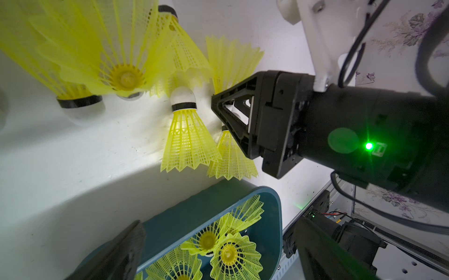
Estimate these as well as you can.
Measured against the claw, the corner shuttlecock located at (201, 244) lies left.
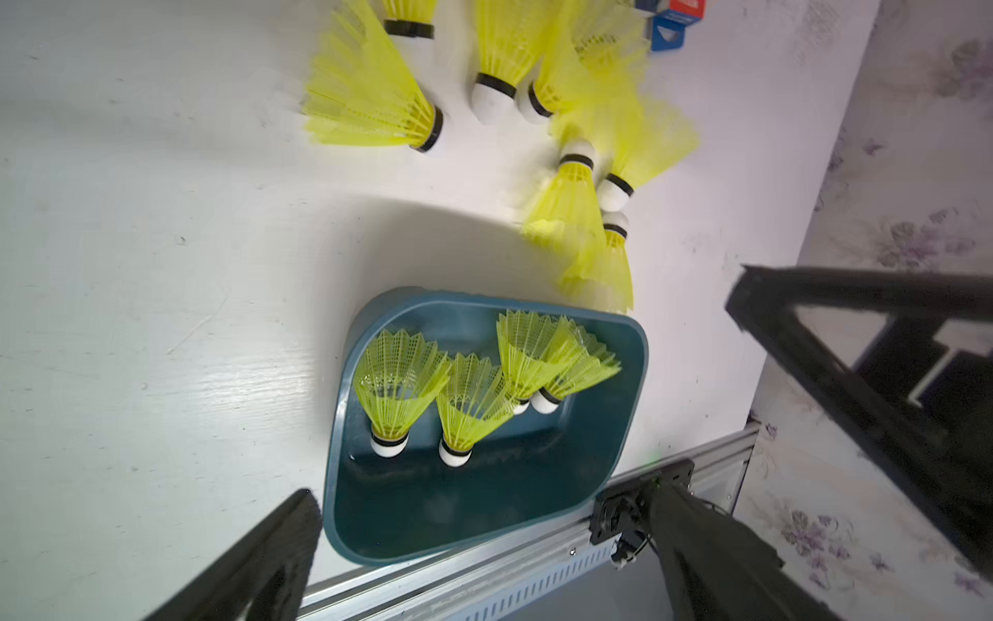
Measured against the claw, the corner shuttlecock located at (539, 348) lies right.
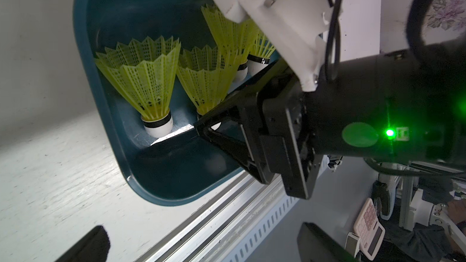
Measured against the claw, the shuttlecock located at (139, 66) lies left.
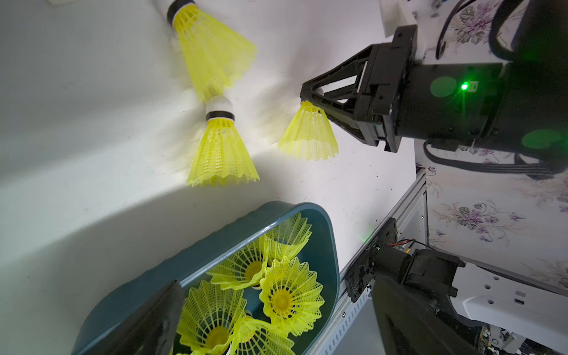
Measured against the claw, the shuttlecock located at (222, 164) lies left.
